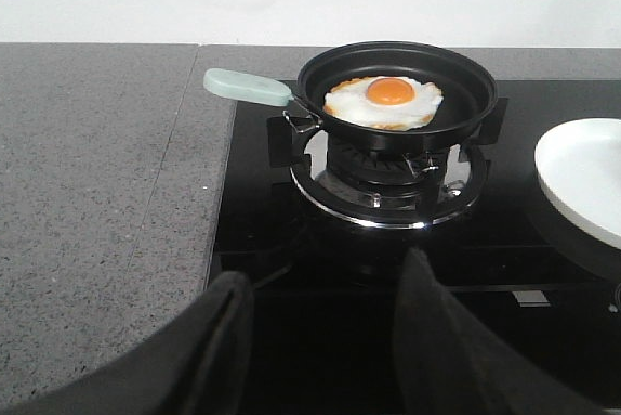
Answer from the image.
Can you estimate how long the pale green handle is? I need it in centimeters.
6.4cm.

closest to cam between the plate and the pale green handle?
The pale green handle.

